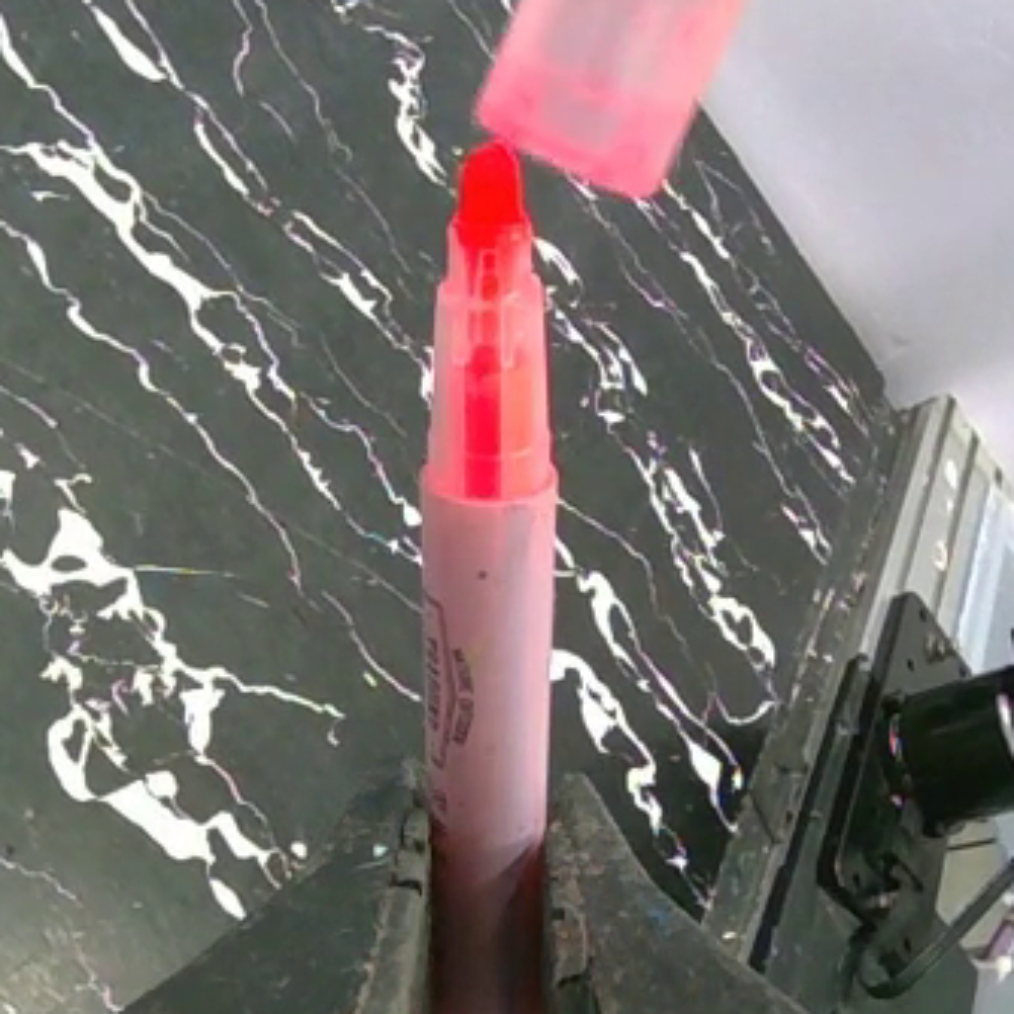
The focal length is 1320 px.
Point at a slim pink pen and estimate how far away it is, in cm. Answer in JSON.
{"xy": [490, 617], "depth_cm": 11.0}
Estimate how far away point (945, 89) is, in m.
0.681
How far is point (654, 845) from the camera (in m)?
0.459
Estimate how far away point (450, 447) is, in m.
0.104
